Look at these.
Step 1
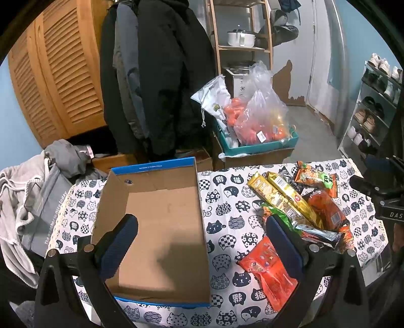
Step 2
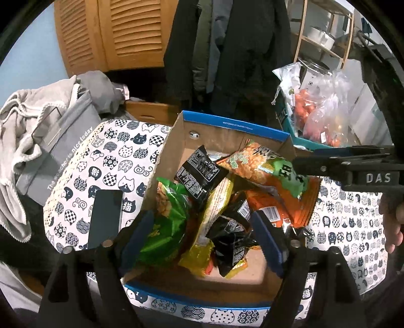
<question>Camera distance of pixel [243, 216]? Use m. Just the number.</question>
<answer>0.197</answer>
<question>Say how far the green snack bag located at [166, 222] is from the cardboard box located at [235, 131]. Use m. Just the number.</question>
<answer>0.213</answer>
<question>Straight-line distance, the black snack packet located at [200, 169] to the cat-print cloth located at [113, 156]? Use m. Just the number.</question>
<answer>0.245</answer>
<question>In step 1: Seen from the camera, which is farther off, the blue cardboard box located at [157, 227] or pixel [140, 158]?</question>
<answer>pixel [140, 158]</answer>
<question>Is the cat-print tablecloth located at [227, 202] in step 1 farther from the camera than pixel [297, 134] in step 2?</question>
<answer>no</answer>
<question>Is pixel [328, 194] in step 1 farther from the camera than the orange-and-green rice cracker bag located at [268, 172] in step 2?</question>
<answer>yes</answer>
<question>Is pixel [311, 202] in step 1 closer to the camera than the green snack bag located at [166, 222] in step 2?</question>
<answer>no</answer>
